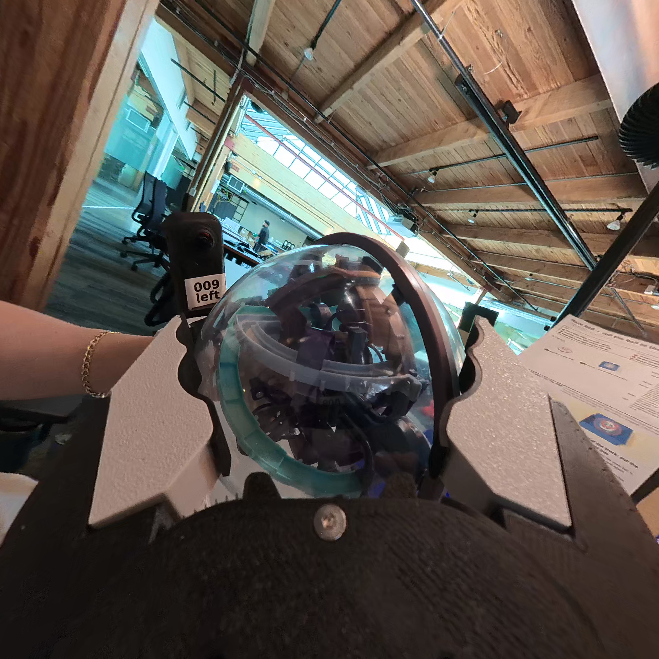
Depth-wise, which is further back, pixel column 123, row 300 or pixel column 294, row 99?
pixel column 294, row 99
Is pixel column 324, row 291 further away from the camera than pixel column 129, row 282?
No
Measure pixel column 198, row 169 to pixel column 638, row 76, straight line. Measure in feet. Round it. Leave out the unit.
17
